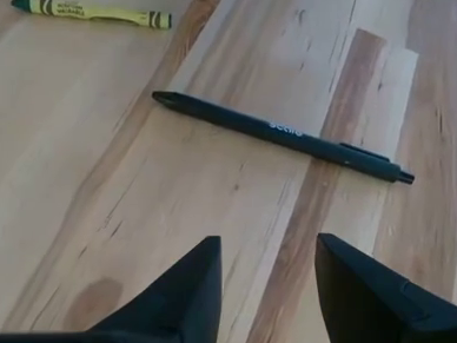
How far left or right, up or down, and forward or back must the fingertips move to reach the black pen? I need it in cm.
Right 1.7cm, up 0.9cm, forward 10.2cm
